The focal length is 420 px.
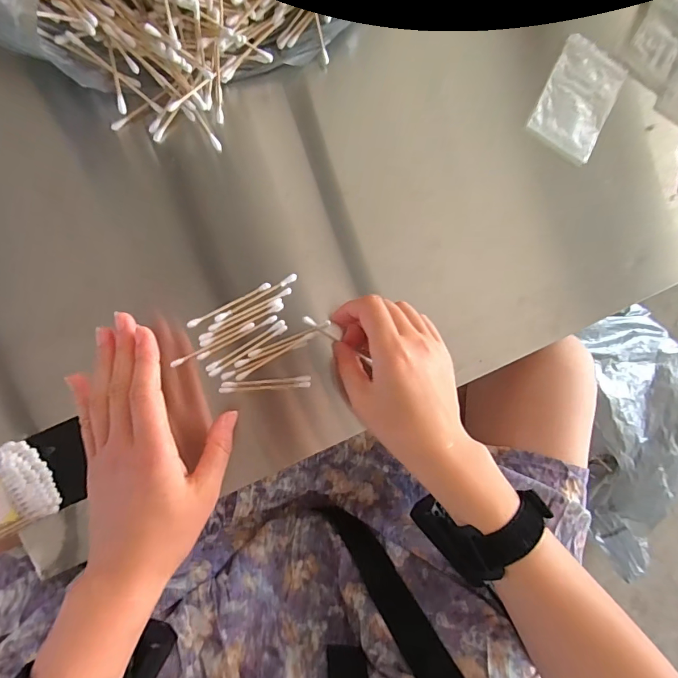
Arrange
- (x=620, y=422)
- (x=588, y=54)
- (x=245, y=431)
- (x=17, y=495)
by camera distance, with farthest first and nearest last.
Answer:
(x=620, y=422) → (x=245, y=431) → (x=588, y=54) → (x=17, y=495)

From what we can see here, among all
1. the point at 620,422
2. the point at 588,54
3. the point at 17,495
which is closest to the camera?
the point at 17,495

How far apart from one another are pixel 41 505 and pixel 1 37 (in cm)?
30.9

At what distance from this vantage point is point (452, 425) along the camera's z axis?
0.29 m

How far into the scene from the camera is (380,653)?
34.1 cm

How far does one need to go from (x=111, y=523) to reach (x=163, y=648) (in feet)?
0.36

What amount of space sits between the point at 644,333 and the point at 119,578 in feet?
3.29

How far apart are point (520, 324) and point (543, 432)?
10.9cm

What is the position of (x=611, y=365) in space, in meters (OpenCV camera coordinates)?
(0.540, 0.054, 0.825)

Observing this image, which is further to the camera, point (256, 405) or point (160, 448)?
point (256, 405)

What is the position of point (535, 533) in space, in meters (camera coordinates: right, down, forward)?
(0.127, 0.125, 0.268)

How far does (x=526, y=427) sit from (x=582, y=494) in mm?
71

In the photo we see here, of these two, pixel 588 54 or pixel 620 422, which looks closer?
pixel 588 54

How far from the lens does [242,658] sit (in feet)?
1.08

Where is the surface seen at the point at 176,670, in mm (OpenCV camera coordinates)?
(-122, 248, 311)

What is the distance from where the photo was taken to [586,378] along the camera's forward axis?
1.288 ft

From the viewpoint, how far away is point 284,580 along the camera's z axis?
411 millimetres

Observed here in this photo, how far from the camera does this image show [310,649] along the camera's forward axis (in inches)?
14.14

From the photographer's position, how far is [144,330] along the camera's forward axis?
0.897 ft

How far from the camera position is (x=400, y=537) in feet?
1.28

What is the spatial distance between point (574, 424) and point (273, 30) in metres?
0.42

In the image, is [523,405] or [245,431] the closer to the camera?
[523,405]

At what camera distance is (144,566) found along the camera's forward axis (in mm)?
252
